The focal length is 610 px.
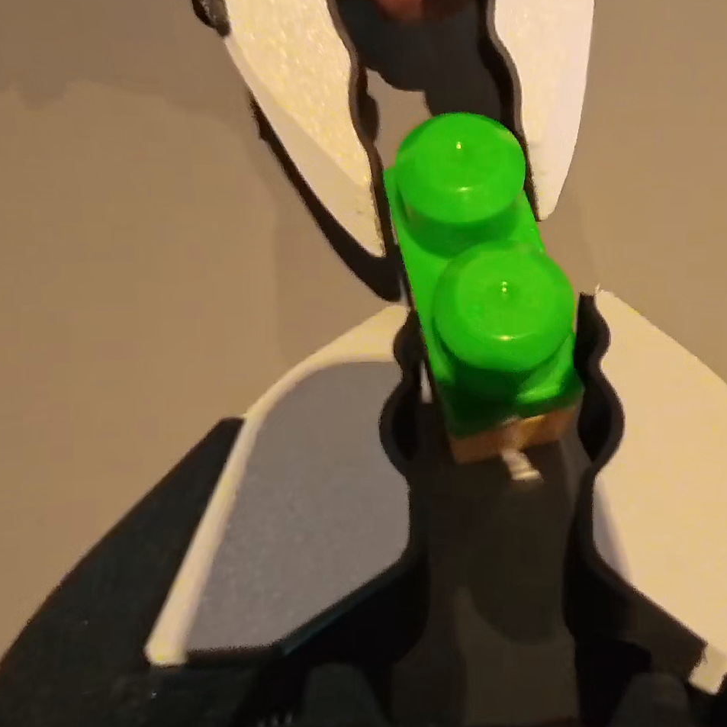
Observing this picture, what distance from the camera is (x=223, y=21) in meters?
0.136

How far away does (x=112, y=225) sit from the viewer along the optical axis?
0.226 metres

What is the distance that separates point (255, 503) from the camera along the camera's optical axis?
0.084m

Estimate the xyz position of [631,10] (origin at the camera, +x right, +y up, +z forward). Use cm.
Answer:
(10.3, 13.7, 21.7)

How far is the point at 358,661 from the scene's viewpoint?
0.074 meters

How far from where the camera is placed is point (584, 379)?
0.122 meters

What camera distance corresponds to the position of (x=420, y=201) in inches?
4.80

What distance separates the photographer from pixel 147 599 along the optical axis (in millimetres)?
74

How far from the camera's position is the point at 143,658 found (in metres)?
0.068

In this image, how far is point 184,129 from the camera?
0.234m

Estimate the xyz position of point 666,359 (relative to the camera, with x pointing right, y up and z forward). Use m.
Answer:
(0.054, 0.001, 0.100)

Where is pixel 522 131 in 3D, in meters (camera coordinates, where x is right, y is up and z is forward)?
(0.037, 0.053, 0.134)
